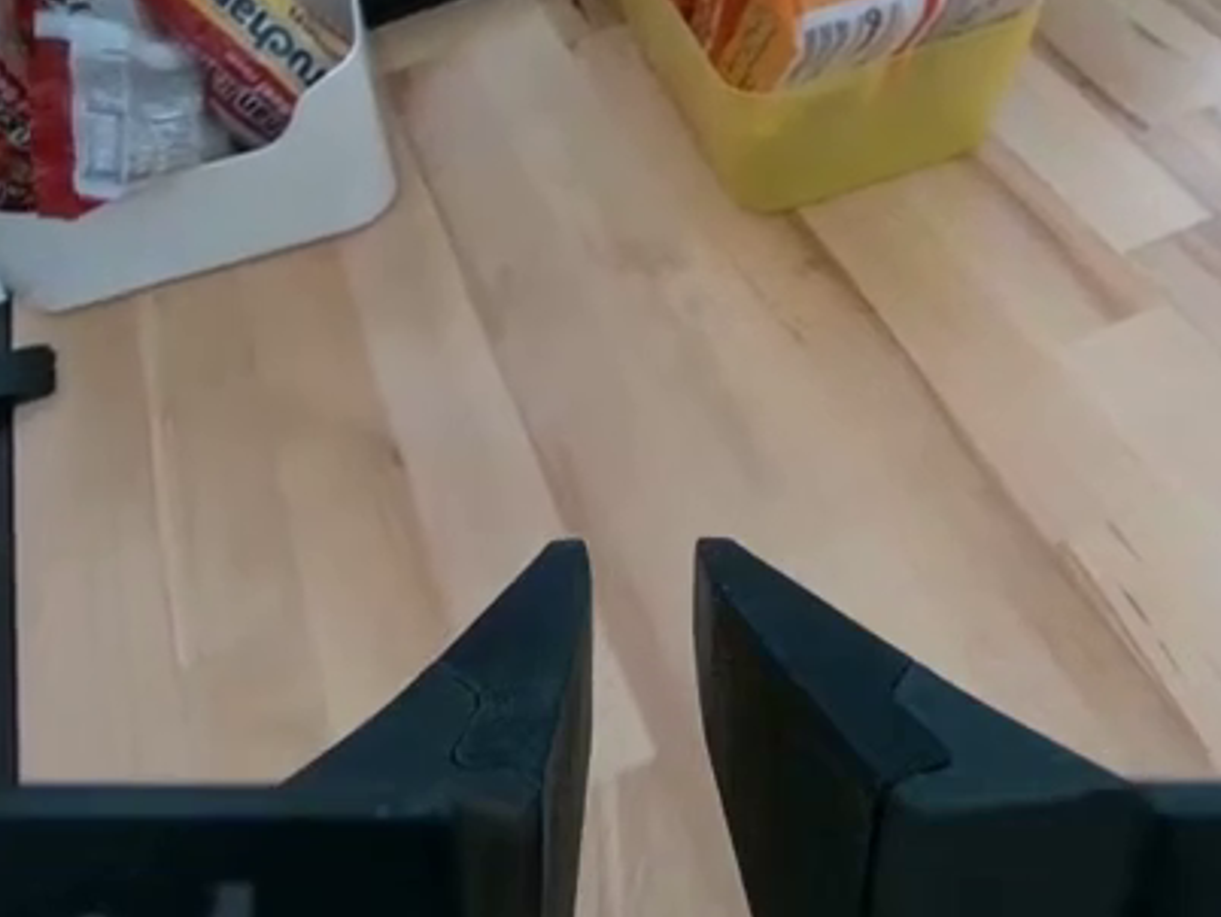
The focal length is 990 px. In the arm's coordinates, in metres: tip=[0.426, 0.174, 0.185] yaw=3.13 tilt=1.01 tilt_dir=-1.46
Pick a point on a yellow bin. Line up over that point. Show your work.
Yellow bin: pixel (873, 135)
Where the gripper would land: (734, 899)
Offset right in the picture ≈ 0.080 m
Offset up in the picture ≈ 0.258 m
Picture right, in the arm's axes = (cos(yaw), sin(yaw)) = (cos(3.13), sin(3.13)) = (-1.000, 0.012)
Picture up, in the arm's axes = (-sin(yaw), cos(yaw)) = (-0.012, -1.000)
Move = offset right × picture right + offset up × picture up = 0.080 × (-1.000, 0.012) + 0.258 × (-0.012, -1.000) = (-0.083, -0.257) m
Goal = tip + move = (0.426, 0.174) + (-0.083, -0.257) = (0.343, -0.083) m
Length of the move = √((-0.083)² + (-0.257)²) = 0.270 m
Already lined up (within 0.02 m)? 0.270 ≥ 0.02, so no
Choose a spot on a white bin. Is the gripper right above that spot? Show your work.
White bin: pixel (308, 174)
Where the gripper would land: (734, 899)
Offset right in the picture ≈ -0.145 m
Offset up in the picture ≈ 0.269 m
Picture right, in the arm's axes = (cos(yaw), sin(yaw)) = (cos(3.13), sin(3.13)) = (-1.000, 0.012)
Picture up, in the arm's axes = (-sin(yaw), cos(yaw)) = (-0.012, -1.000)
Move = offset right × picture right + offset up × picture up = -0.145 × (-1.000, 0.012) + 0.269 × (-0.012, -1.000) = (0.142, -0.271) m
Goal = tip + move = (0.426, 0.174) + (0.142, -0.271) = (0.568, -0.097) m
Length of the move = √(0.142² + (-0.271)²) = 0.306 m
Lined up (within 0.02 m)? 0.306 ≥ 0.02, so no
